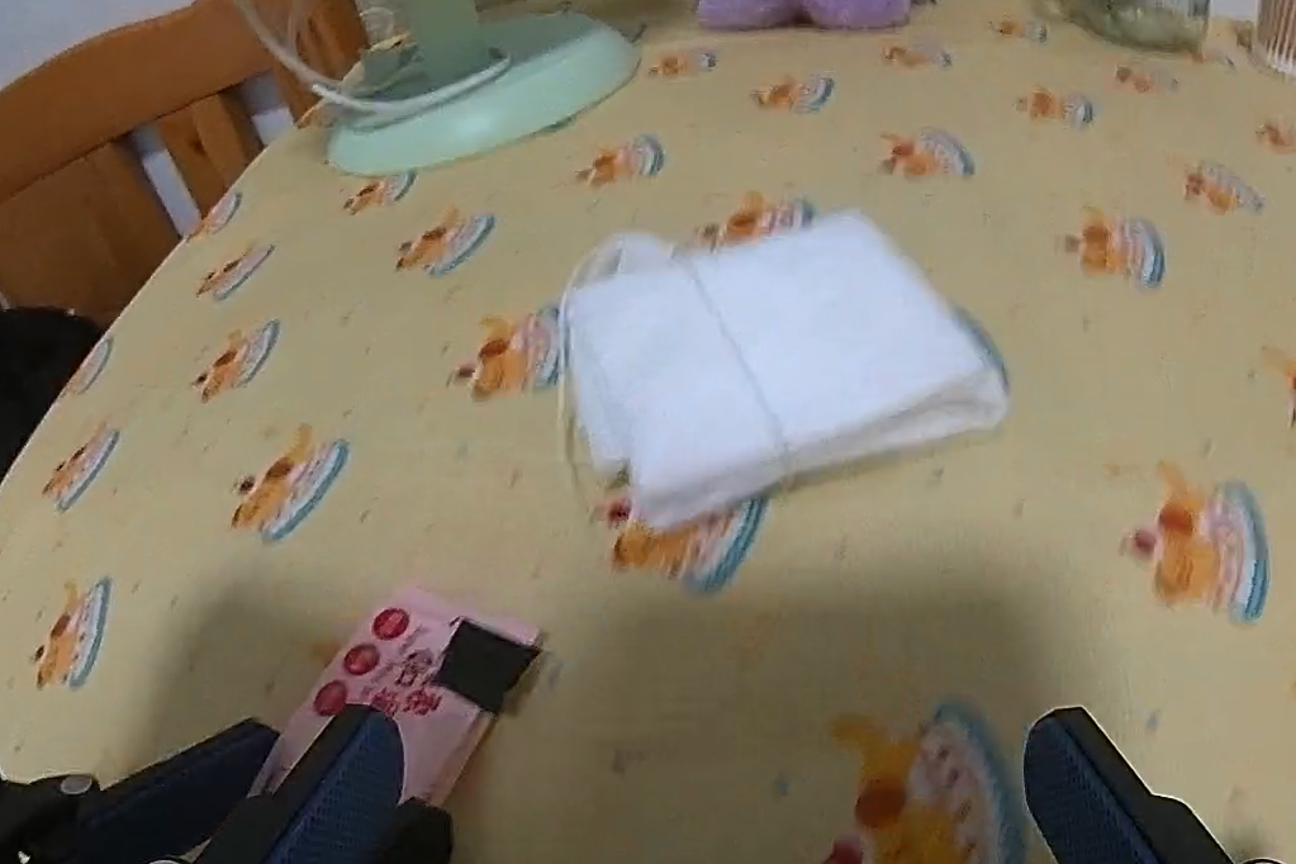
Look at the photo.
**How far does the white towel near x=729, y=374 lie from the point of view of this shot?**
roughly 16.7cm

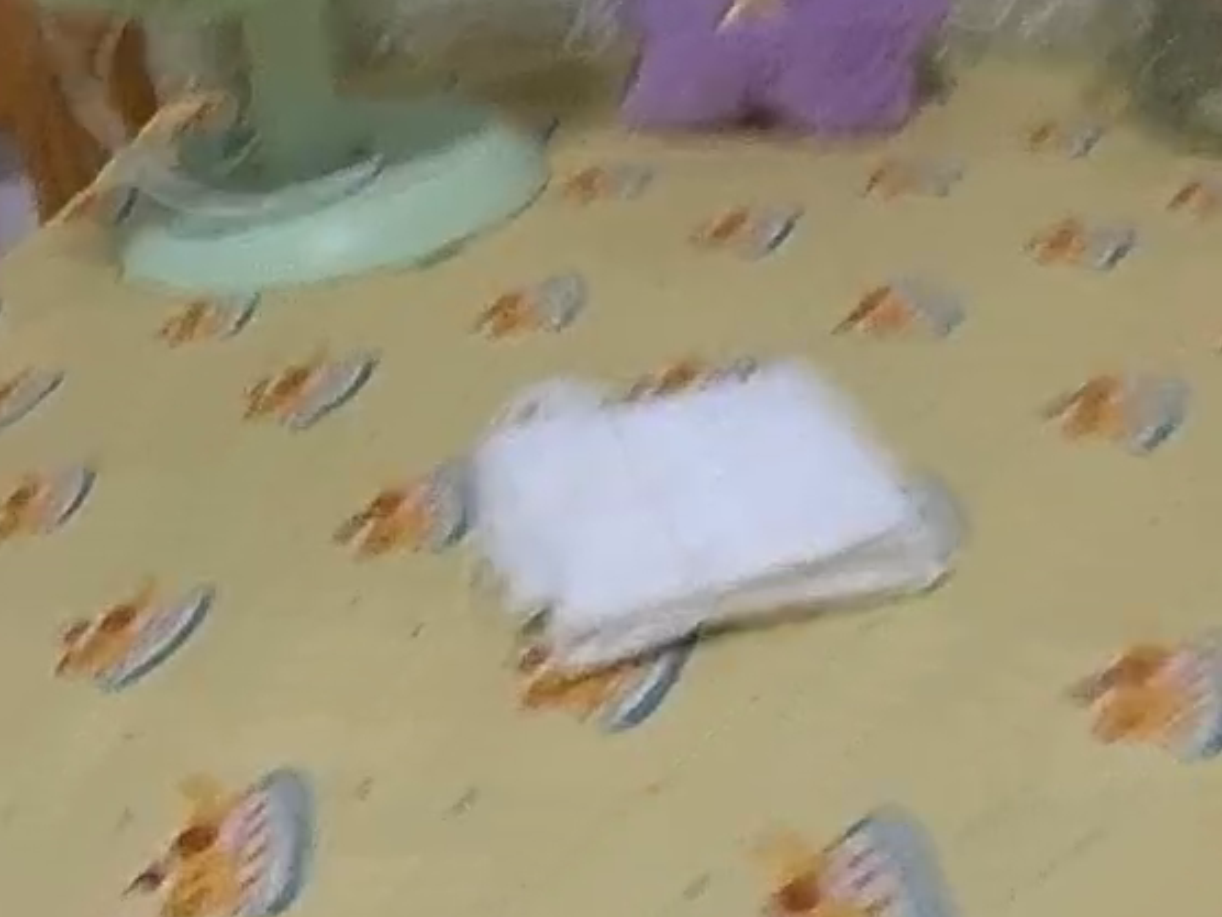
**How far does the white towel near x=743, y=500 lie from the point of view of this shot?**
roughly 29.2cm

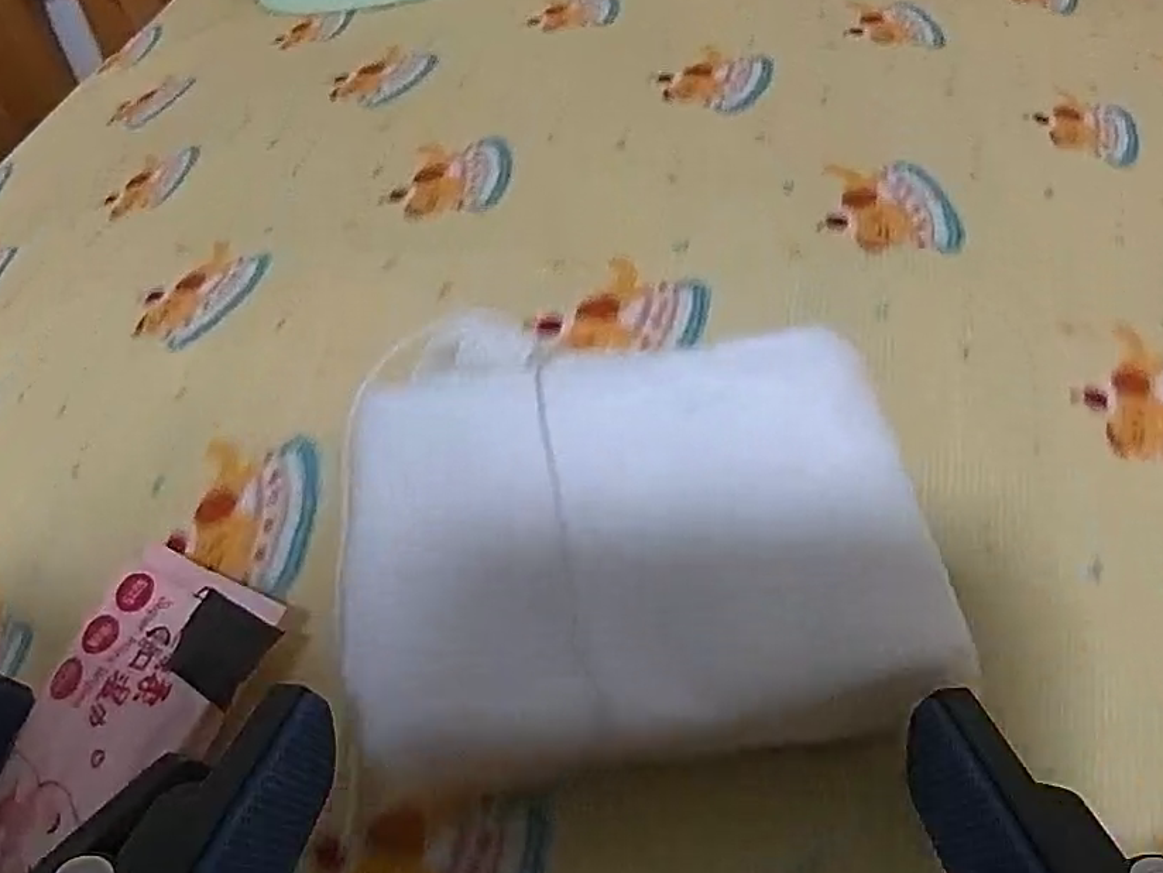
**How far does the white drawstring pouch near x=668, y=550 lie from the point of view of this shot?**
roughly 12.1cm

